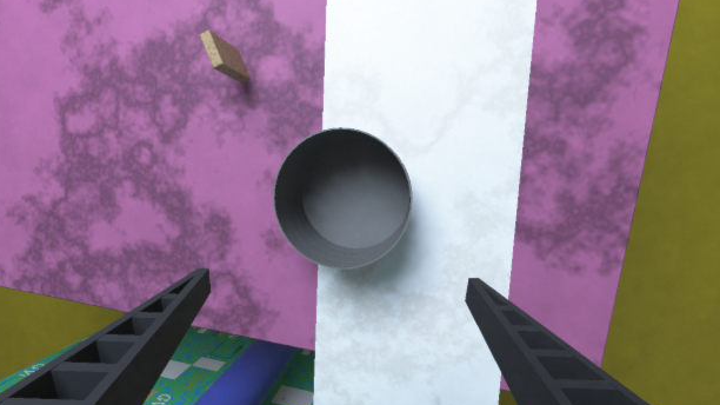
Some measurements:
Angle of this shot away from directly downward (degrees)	10°
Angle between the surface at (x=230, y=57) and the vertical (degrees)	0°
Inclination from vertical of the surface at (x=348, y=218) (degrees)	90°
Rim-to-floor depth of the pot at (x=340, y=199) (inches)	3 inches
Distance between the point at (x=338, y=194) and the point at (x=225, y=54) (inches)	7 inches
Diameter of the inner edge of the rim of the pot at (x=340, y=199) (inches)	5 inches
